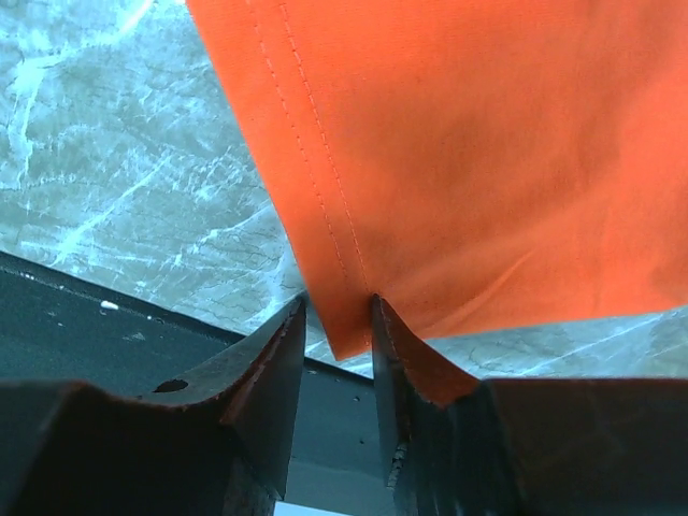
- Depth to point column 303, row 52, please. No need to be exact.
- approximately 0.10 metres
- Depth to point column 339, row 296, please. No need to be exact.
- approximately 0.15 metres
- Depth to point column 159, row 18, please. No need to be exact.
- approximately 0.09 metres
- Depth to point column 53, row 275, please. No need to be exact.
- approximately 0.14 metres
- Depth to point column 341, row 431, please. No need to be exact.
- approximately 0.20 metres
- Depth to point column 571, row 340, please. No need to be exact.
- approximately 0.17 metres
